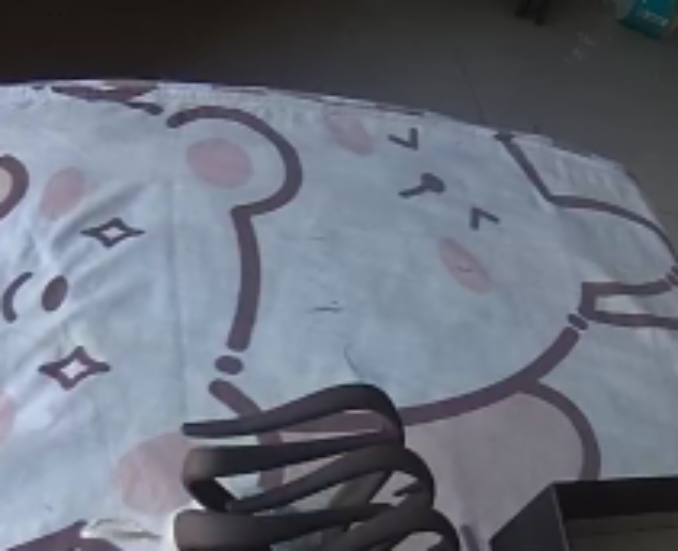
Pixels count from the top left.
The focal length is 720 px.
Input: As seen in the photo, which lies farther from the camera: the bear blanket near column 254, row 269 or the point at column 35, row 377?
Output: the bear blanket near column 254, row 269
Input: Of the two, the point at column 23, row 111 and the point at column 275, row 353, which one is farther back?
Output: the point at column 23, row 111
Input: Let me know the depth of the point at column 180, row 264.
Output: roughly 41.7 cm
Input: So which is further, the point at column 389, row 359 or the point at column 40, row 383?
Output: the point at column 389, row 359
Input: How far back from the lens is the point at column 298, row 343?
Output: roughly 39.4 cm
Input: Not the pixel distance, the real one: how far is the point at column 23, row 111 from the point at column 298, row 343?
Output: roughly 27.4 cm
